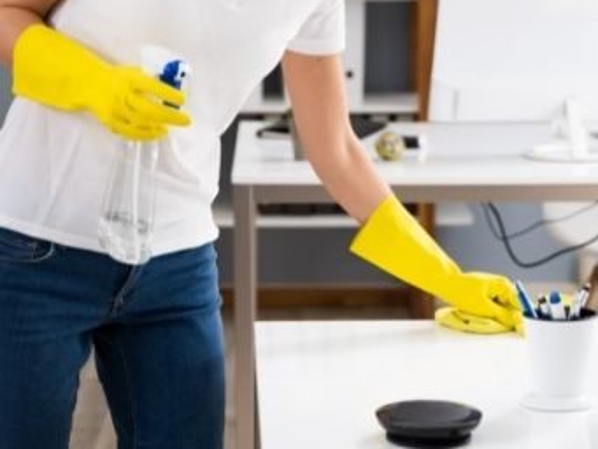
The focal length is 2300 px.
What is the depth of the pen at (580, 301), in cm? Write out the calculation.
Edges: (584, 287), (574, 319)
Real span across the view ≈ 4.2 cm
Apparent span = √((584 - 574)² + (319 - 287)²) = 34 px
Depth = focal length × real span / apparent span = 2300 × 4.2 / 34 = 284.1 cm
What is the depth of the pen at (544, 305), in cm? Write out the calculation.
Edges: (541, 295), (545, 320)
Real span across the view ≈ 3.2 cm
Apparent span = √((545 - 541)² + (320 - 295)²) = 25 px
Depth = focal length × real span / apparent span = 2300 × 3.2 / 25 = 294.4 cm
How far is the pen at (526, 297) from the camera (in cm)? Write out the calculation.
Edges: (518, 280), (529, 318)
Real span across the view ≈ 5.1 cm
Apparent span = √((529 - 518)² + (318 - 280)²) = 40 px
Depth = focal length × real span / apparent span = 2300 × 5.1 / 40 = 293.2 cm
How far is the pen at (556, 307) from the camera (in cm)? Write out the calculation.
Edges: (553, 290), (559, 320)
Real span across the view ≈ 3.9 cm
Apparent span = √((559 - 553)² + (320 - 290)²) = 31 px
Depth = focal length × real span / apparent span = 2300 × 3.9 / 31 = 289.4 cm
